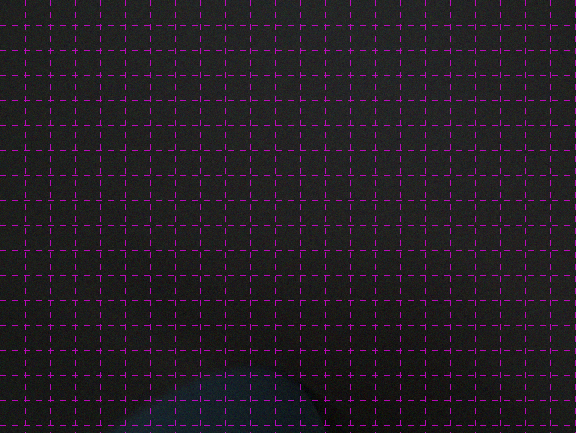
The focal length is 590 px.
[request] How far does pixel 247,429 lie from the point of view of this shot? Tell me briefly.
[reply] The z-distance from the camera to pixel 247,429 is 6.0 inches.
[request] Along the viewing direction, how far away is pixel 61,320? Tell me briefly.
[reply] The camera is separated from pixel 61,320 by 9.6 inches.
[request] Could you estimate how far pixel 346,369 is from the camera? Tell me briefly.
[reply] The camera's distance to pixel 346,369 comes out to 8.9 inches.
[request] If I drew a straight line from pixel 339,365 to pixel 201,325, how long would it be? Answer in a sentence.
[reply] Measured in 3D, the distance from pixel 339,365 to pixel 201,325 is 2.2 inches.
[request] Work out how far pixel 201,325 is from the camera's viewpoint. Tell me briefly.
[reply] Measured from the camera, pixel 201,325 is 9.3 inches away.
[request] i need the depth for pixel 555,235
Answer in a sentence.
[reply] As far as I can tell, pixel 555,235 is 8.3 inches from the camera.
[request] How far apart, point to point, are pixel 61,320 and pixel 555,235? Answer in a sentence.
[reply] The actual distance between pixel 61,320 and pixel 555,235 is close to 7.7 inches.
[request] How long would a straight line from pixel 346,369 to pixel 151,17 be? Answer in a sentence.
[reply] Measured in 3D, the distance from pixel 346,369 to pixel 151,17 is 5.9 inches.
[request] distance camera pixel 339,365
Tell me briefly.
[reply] Pixel 339,365 is at a depth of 8.9 inches.
